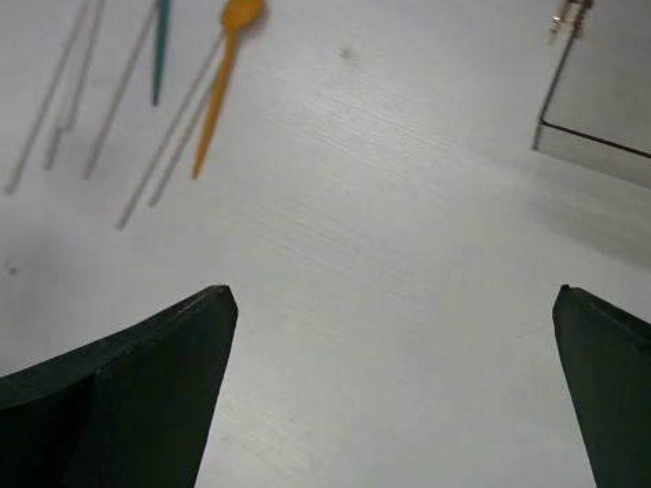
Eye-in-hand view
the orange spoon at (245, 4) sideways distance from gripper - Left 13.1 centimeters.
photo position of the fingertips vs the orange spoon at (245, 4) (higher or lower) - Lower.
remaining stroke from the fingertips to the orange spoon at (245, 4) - 37.1 centimeters.
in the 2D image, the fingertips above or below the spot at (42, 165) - Below.
